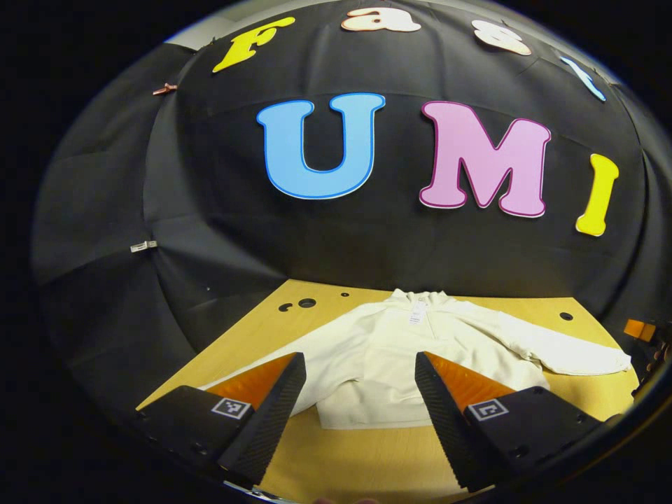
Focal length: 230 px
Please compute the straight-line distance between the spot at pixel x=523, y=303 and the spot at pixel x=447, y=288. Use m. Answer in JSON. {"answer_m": 0.284}
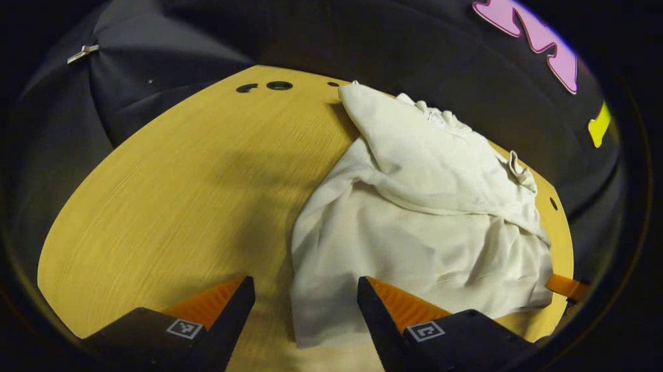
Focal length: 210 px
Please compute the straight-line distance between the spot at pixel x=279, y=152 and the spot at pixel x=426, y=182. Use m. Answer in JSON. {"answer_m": 0.194}
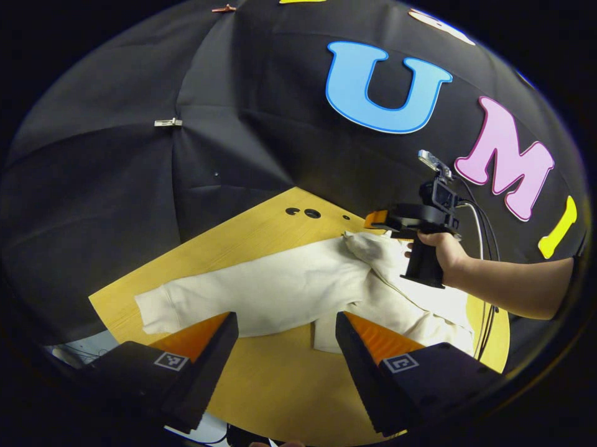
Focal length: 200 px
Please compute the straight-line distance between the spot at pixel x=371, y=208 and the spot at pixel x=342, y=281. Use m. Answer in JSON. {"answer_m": 0.348}
